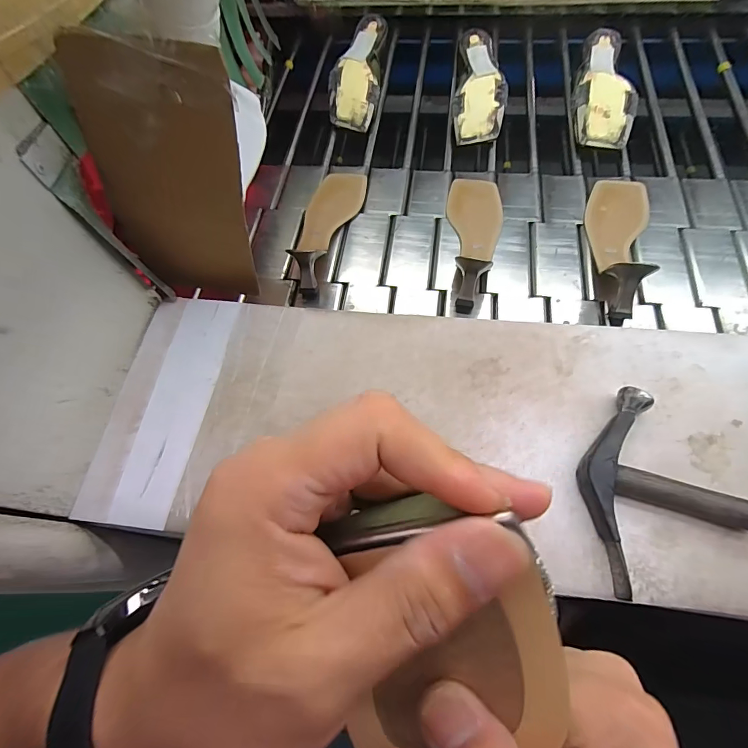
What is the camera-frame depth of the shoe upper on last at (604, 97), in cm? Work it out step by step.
Edge pixels: (612, 29), (598, 148)
Physical span across the line of sight ≈ 18.6 cm
Span in pixels = √((612 − 598)² + (148 − 29)²) = 120 px
Focal length ≈ 400 px
Distance from the camera = focal length × physical span ÷ span in pixels = 400 × 18.6 ÷ 120 = 62.0 cm
